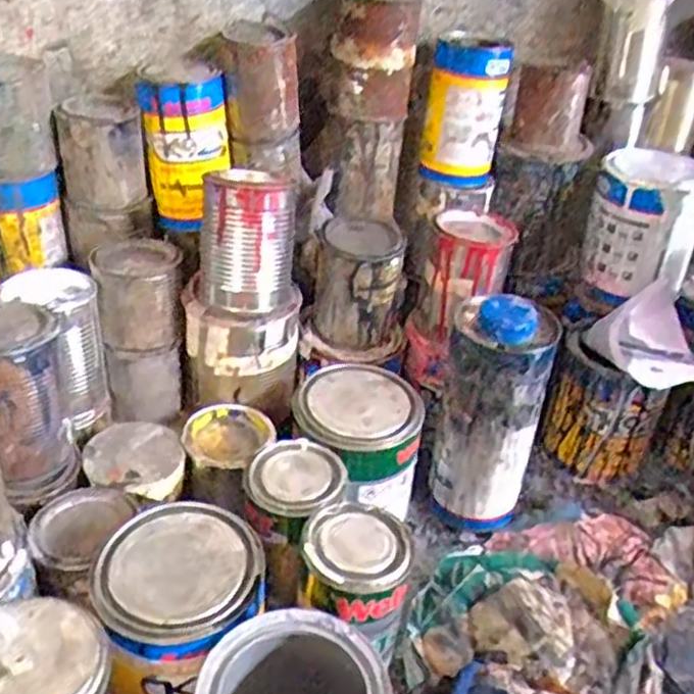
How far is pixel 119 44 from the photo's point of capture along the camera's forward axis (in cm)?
64.0

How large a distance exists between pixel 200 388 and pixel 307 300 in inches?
4.85

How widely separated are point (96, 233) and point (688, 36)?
0.618 metres

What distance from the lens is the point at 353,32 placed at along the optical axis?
2.106 feet

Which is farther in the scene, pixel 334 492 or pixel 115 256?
pixel 115 256

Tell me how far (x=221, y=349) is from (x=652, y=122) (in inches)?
20.56

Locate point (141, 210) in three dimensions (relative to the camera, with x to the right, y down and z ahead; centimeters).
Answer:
(-18.0, -11.9, 65.4)

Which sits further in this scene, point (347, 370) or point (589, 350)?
point (589, 350)

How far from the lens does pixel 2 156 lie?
0.592 metres

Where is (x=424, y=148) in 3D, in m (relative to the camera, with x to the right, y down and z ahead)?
(0.076, -0.197, 0.739)

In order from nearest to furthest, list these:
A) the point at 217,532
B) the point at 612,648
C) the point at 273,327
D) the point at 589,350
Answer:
the point at 217,532, the point at 612,648, the point at 273,327, the point at 589,350

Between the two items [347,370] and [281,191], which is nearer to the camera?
[281,191]

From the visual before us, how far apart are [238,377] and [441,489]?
207 millimetres

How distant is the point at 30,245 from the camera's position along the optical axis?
629 mm

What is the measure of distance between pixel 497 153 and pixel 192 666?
0.544 meters

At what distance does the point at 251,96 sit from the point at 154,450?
0.306 metres

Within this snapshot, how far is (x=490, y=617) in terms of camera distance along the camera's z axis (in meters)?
0.569

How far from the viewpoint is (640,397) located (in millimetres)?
667

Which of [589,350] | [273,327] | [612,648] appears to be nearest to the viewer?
[612,648]

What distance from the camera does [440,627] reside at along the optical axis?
574 mm

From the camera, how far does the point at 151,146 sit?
635mm

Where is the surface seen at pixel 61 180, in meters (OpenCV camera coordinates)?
(-0.244, -0.143, 0.640)

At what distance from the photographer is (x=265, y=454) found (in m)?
0.549
